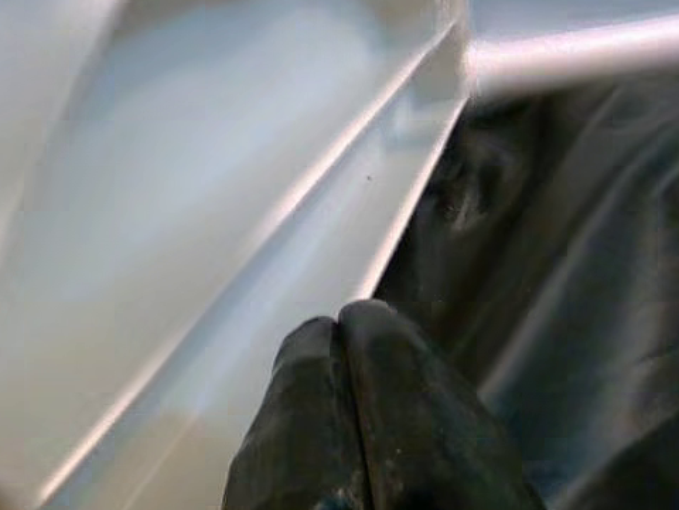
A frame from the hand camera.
the surface at <357, 344> depth from viewpoint: 0.08 metres
viewer distance to the surface at <320, 349>: 0.08 metres
camera-to-surface at <365, 342> distance: 0.08 metres
